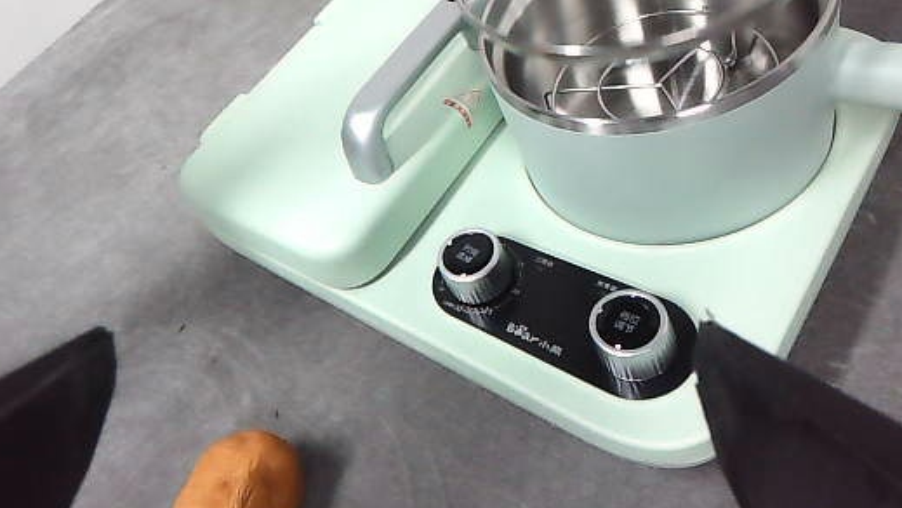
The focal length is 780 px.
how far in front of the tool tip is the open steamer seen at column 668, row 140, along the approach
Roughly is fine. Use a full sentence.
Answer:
The remaining forward travel before the fingers are even with the open steamer seen at column 668, row 140 is 8 in.
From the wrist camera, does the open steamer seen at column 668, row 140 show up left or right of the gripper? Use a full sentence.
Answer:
From the hand's current position, the open steamer seen at column 668, row 140 is to the right.
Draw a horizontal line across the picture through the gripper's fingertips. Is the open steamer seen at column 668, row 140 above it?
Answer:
Yes.
